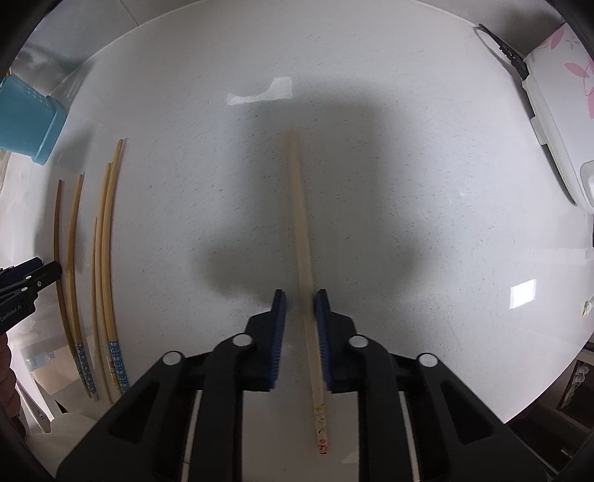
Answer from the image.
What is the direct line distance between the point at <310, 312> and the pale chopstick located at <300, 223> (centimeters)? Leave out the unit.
5.2
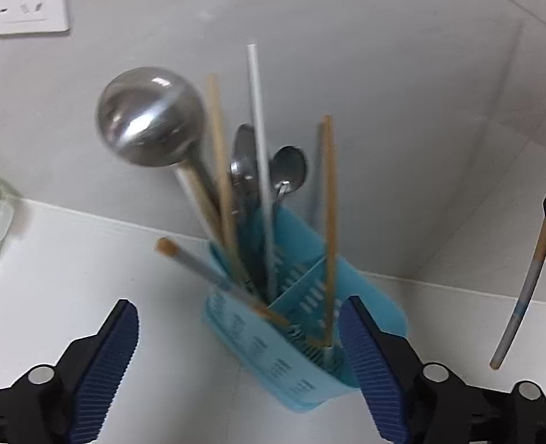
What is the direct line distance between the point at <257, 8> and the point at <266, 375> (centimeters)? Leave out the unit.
29.4
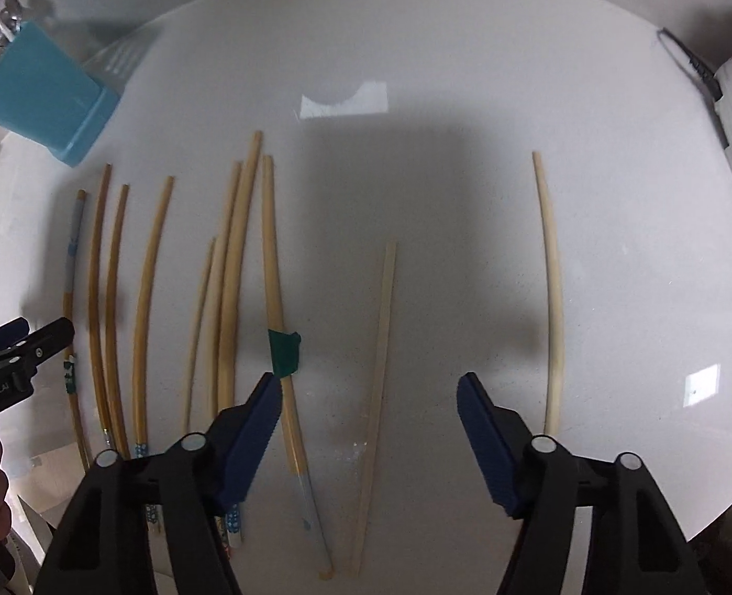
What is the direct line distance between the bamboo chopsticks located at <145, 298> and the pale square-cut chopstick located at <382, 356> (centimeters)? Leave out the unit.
13.7
